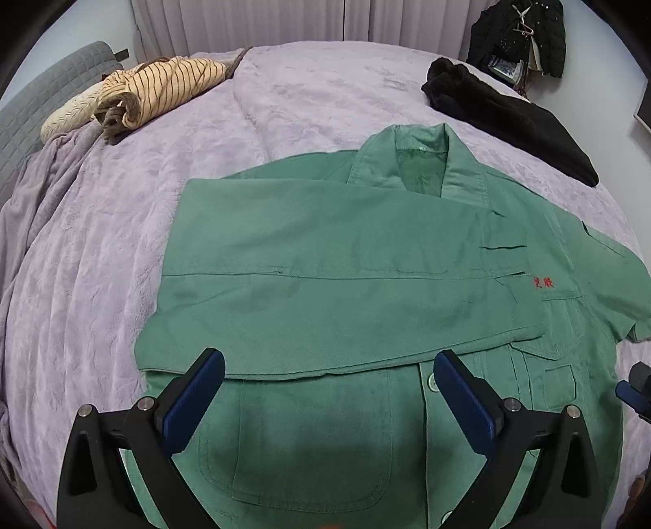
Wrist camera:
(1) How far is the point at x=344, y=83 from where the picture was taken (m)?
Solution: 0.457 m
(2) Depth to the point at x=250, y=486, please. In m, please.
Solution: 0.144 m
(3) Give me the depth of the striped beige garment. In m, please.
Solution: 0.424 m
